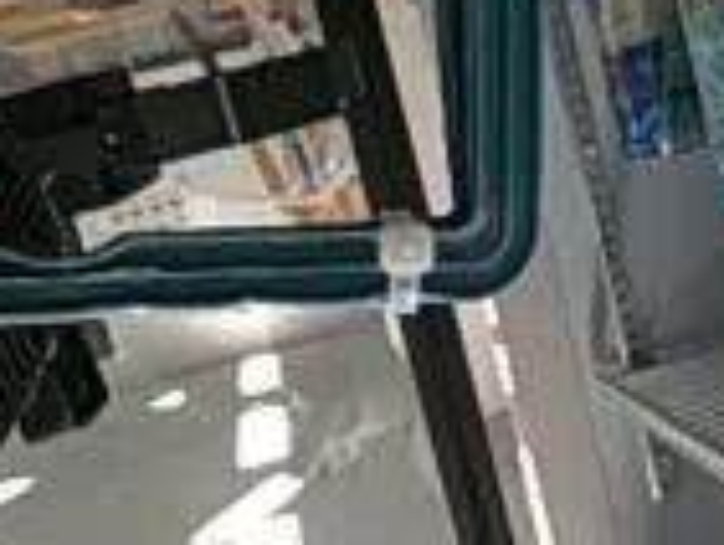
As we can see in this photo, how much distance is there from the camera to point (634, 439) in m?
0.790

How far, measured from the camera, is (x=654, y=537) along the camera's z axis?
0.795m

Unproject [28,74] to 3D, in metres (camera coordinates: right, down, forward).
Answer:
(-0.264, -0.157, 0.898)

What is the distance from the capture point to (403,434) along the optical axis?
2.792ft

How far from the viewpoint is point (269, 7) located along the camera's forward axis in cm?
87.0

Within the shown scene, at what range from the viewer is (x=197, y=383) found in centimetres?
87.4

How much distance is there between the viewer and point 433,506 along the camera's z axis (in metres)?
0.851

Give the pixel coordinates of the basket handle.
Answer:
(495, 12)

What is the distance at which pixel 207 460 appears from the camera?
2.879 ft

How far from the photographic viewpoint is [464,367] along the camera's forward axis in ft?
2.649

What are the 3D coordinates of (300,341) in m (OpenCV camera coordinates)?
(-0.046, 0.053, 0.858)
